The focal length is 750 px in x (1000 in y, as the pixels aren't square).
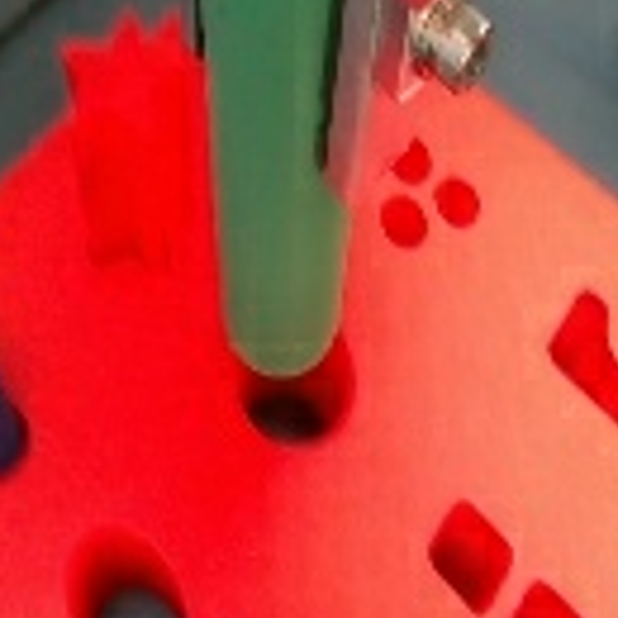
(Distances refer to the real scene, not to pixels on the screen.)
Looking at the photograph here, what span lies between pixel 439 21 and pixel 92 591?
17.3 centimetres

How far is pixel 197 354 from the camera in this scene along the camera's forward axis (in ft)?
0.74

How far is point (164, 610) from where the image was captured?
24.5 cm

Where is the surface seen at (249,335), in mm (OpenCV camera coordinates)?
(-15, 5, 188)

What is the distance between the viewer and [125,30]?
206mm

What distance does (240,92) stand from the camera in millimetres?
130

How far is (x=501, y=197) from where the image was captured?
0.26 meters

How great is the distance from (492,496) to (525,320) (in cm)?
4.6

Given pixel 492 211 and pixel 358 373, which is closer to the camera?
pixel 358 373

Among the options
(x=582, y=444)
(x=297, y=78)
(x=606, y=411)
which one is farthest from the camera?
(x=606, y=411)

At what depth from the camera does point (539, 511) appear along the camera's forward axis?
0.22m

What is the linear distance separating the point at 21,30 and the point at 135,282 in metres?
0.15

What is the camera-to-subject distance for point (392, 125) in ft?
0.42

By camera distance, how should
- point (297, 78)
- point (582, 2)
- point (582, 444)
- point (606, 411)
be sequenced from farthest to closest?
1. point (582, 2)
2. point (606, 411)
3. point (582, 444)
4. point (297, 78)

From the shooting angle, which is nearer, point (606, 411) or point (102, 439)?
point (102, 439)

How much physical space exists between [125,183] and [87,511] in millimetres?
70

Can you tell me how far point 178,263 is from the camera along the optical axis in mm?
237

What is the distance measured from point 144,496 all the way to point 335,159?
0.360 ft

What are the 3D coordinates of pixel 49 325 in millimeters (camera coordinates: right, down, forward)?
(-80, 4, 225)

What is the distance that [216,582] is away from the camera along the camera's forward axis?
203mm

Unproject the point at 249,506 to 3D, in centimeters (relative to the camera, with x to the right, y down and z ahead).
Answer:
(-1.7, 4.1, 21.2)

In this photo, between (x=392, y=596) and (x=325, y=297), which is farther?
(x=392, y=596)

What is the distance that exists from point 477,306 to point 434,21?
143 mm
